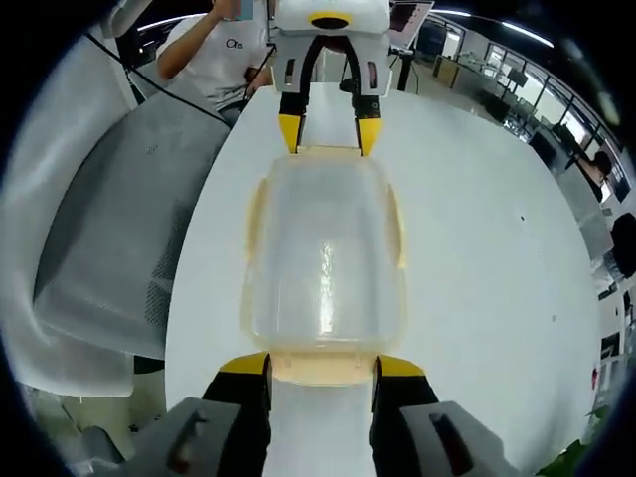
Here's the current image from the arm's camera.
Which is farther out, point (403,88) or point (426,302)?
Point (403,88)
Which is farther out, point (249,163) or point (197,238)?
Point (249,163)
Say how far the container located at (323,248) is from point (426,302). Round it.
13 centimeters
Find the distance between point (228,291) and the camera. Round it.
21 centimeters
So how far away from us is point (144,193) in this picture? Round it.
20 centimeters
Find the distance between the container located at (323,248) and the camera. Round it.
20 centimeters
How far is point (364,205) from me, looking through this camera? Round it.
23 centimeters
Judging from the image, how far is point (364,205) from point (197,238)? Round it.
21 centimeters
